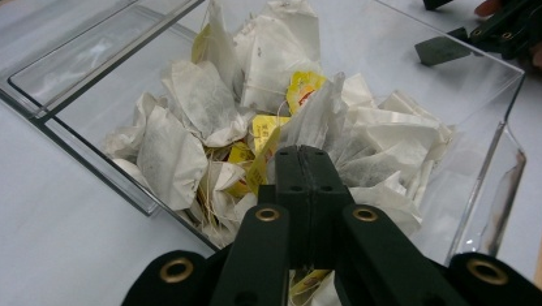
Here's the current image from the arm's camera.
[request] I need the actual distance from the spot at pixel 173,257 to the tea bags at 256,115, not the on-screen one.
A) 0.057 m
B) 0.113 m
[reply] B
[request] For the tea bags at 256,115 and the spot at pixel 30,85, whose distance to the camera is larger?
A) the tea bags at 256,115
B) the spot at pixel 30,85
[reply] B
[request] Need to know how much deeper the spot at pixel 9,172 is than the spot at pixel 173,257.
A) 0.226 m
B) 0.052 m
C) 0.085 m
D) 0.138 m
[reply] D
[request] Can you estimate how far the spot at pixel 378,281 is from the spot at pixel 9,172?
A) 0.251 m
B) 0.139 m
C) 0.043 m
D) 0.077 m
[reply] A
